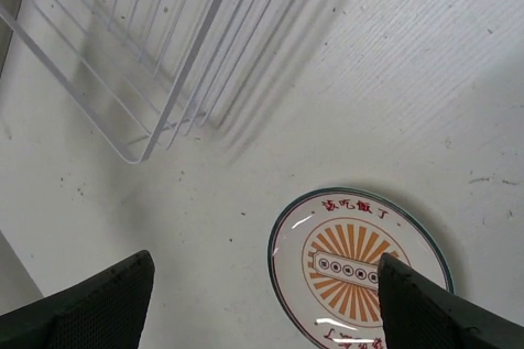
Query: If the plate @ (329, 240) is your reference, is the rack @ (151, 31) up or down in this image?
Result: up
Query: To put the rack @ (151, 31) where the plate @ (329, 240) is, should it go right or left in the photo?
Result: right
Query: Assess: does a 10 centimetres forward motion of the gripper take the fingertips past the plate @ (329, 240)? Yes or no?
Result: no
